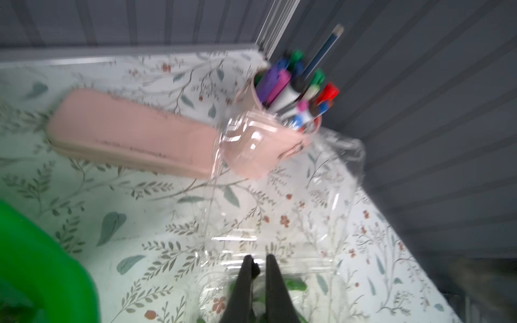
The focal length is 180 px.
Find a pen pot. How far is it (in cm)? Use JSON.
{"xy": [259, 143], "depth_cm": 20.9}
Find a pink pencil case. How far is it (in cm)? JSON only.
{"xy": [101, 128], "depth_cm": 18.5}
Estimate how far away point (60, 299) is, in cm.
8.5
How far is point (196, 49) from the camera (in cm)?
35.0
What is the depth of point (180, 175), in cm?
22.2
